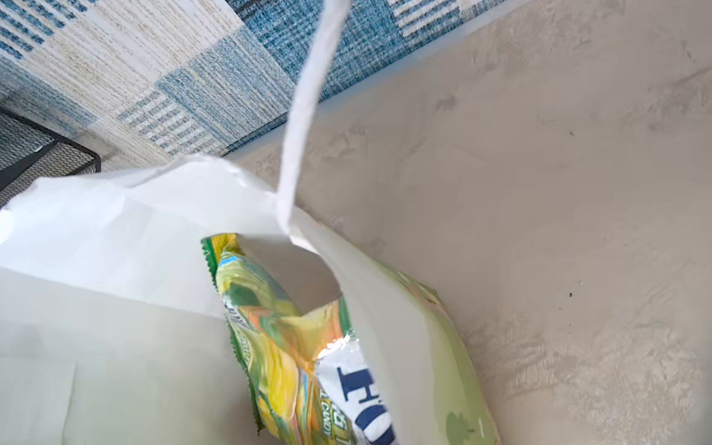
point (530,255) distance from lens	33 cm.
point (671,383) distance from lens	25 cm.
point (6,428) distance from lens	21 cm.
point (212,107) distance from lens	54 cm.
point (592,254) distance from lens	30 cm.
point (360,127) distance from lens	47 cm.
